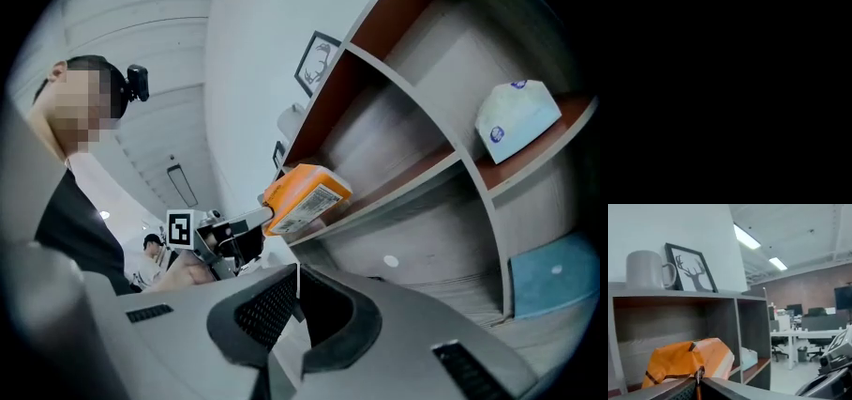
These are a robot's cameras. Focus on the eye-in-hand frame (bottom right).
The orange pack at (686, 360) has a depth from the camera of 0.3 ft.
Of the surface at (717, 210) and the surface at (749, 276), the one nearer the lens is the surface at (717, 210).
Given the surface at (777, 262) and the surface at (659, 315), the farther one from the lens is the surface at (777, 262).
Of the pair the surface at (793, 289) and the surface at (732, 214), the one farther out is the surface at (793, 289).
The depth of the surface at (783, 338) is 9.8 ft.
